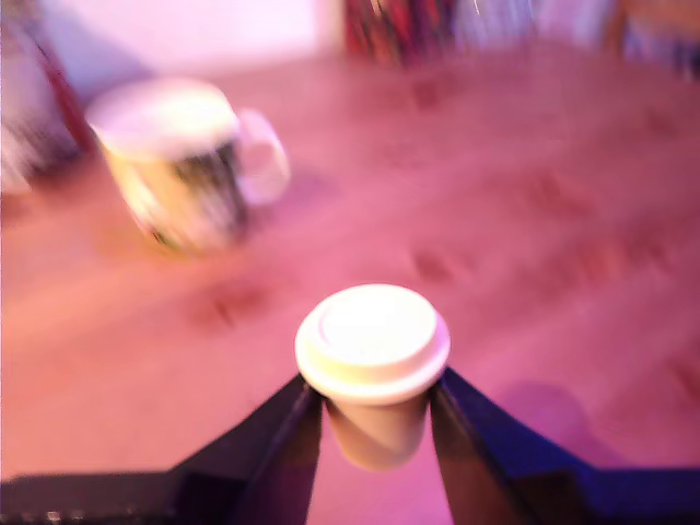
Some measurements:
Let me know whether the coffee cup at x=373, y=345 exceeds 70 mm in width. no
